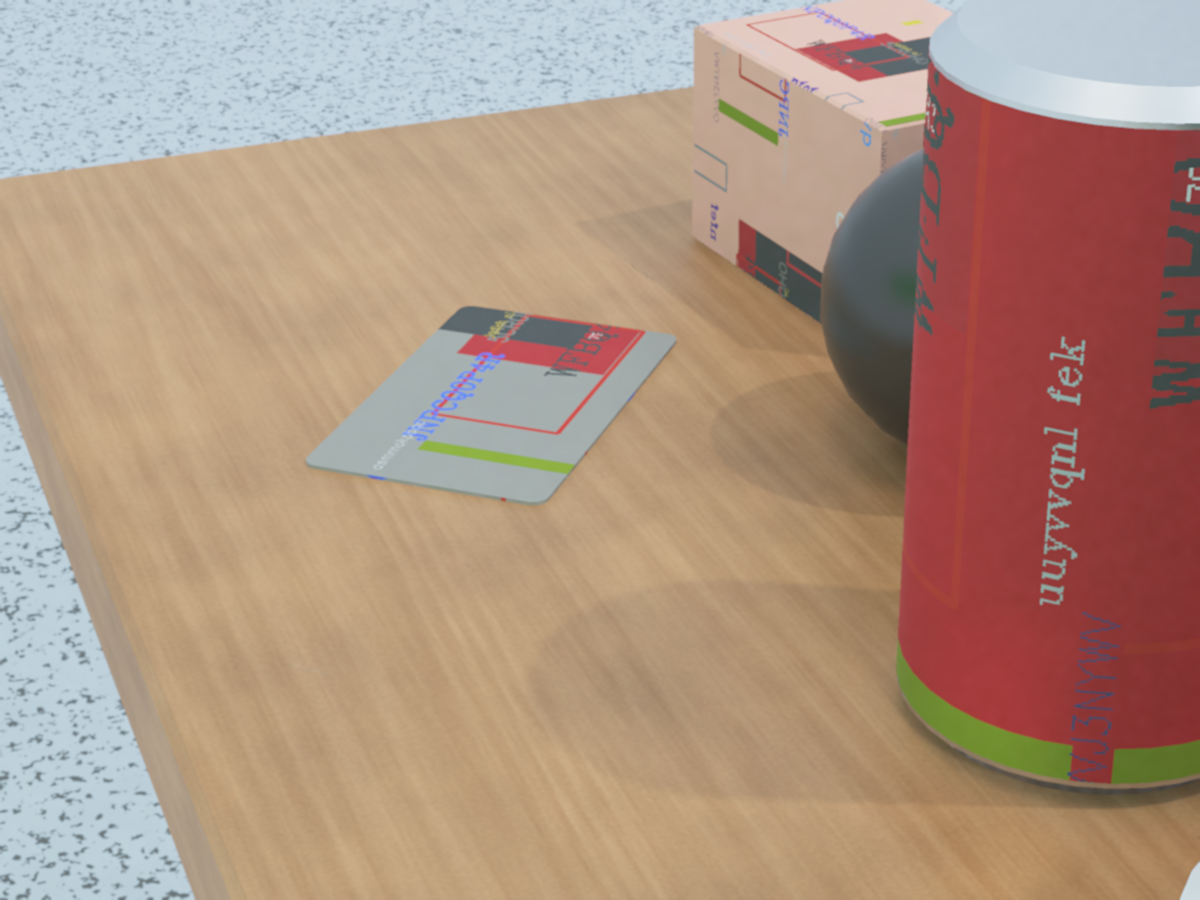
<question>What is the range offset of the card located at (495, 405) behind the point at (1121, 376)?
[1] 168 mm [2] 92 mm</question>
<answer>[1] 168 mm</answer>
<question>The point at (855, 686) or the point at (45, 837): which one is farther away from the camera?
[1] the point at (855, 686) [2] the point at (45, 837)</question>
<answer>[2] the point at (45, 837)</answer>
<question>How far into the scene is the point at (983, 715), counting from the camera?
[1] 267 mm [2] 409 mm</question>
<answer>[2] 409 mm</answer>
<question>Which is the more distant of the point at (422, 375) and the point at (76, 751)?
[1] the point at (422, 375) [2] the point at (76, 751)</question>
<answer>[2] the point at (76, 751)</answer>
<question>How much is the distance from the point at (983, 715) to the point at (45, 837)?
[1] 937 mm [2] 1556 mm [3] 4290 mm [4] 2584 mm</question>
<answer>[2] 1556 mm</answer>
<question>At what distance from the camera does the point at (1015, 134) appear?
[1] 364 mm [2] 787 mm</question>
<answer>[1] 364 mm</answer>
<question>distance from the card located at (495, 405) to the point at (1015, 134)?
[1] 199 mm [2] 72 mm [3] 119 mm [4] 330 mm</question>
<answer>[1] 199 mm</answer>
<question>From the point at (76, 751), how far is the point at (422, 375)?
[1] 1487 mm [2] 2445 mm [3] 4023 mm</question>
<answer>[1] 1487 mm</answer>
